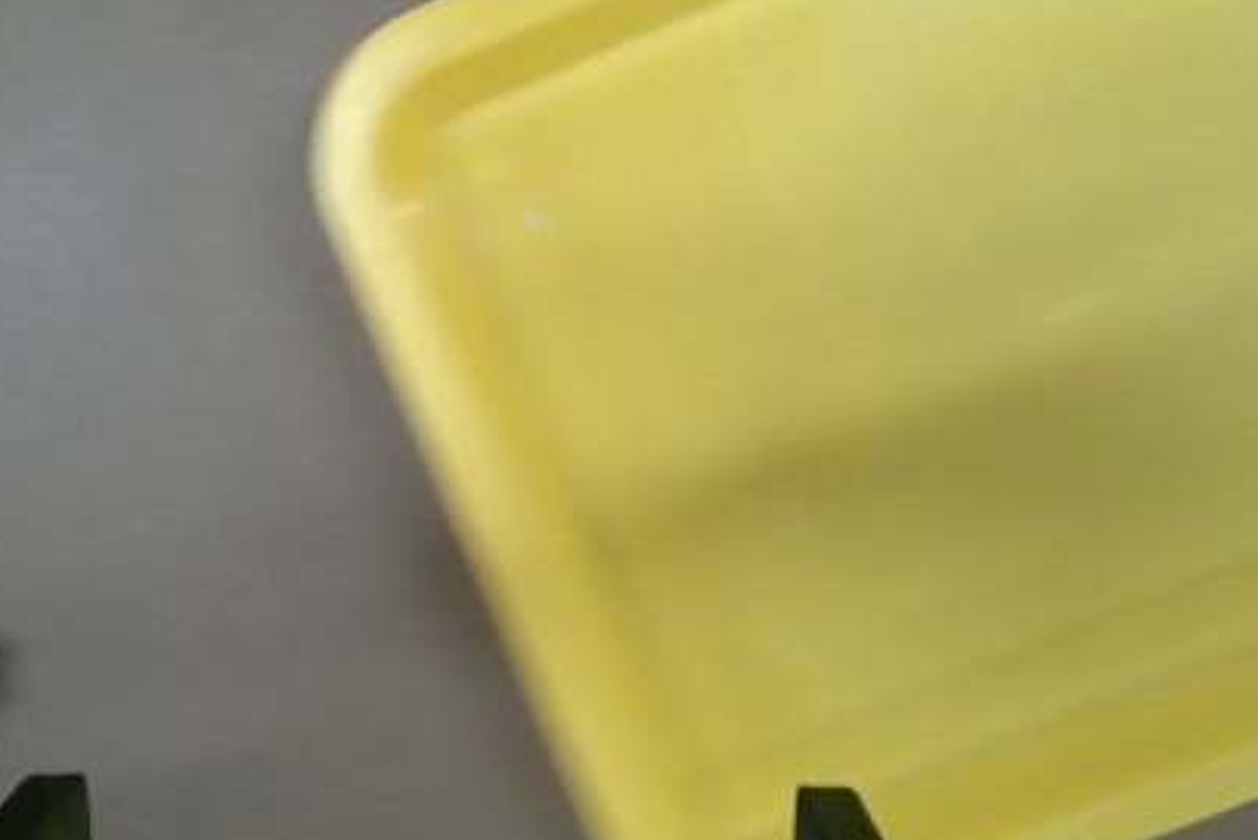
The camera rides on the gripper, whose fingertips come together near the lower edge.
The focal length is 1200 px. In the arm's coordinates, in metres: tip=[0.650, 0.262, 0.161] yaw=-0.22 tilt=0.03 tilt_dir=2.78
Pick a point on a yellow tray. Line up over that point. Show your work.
Yellow tray: at (934, 271)
Where the gripper would land: (499, 542)
Error right in the image ≈ 0.115 m
Error up in the image ≈ 0.067 m
Image right, in the arm's axes = (cos(yaw), sin(yaw)) = (cos(-0.22), sin(-0.22)) = (0.976, -0.218)
Image up, in the arm's axes = (-sin(yaw), cos(yaw)) = (0.218, 0.976)
Move = error right * image right + error up * image up = 0.115 * (0.976, -0.218) + 0.067 * (0.218, 0.976) = (0.127, 0.040) m
Target = tip + move = (0.650, 0.262) + (0.127, 0.040) = (0.777, 0.302) m
Distance to move = sqrt(0.127^2 + 0.040^2) = 0.133 m
Lined up to begin with (within 0.02 m)? 0.133 >= 0.02, so no
